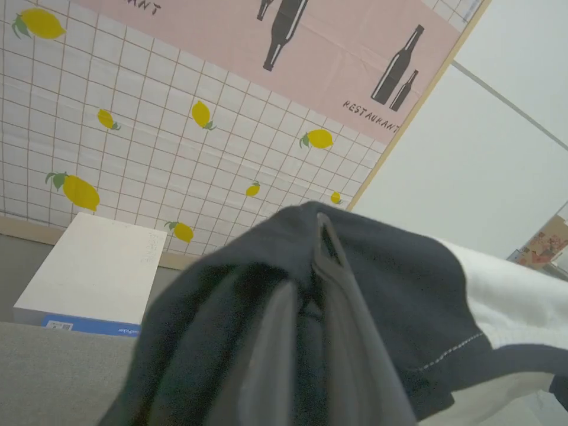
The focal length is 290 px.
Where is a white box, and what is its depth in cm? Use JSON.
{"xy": [90, 272], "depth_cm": 61.2}
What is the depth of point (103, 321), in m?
0.54
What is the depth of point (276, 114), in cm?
66.8
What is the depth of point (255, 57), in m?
0.59
